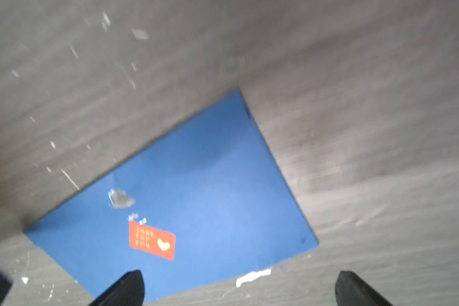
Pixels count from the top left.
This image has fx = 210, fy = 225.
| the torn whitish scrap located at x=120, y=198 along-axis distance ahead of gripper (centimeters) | 6 |
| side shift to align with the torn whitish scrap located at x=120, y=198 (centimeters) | left 9 |
